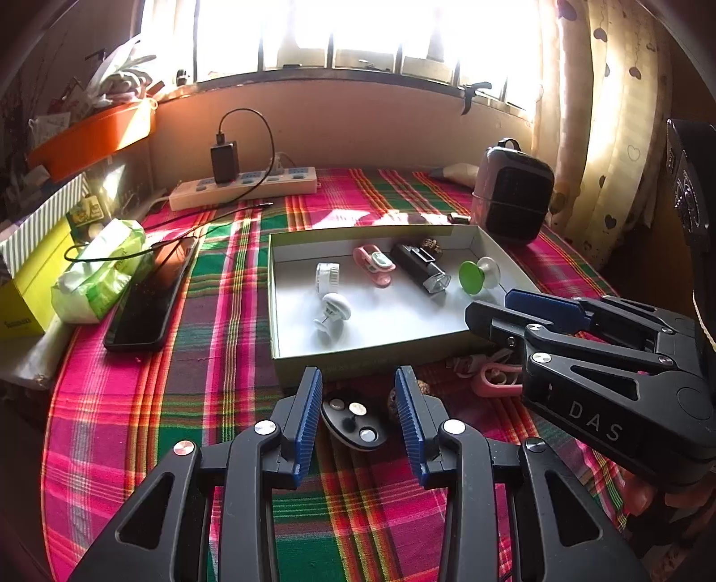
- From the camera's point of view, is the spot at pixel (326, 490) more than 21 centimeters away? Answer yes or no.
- no
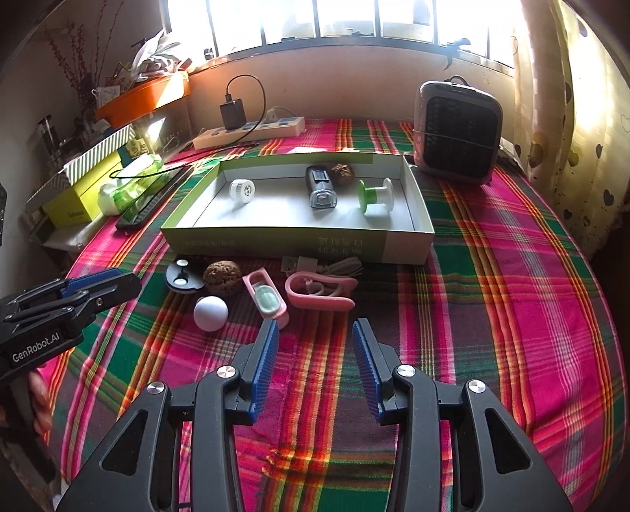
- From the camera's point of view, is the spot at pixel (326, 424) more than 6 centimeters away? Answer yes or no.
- yes
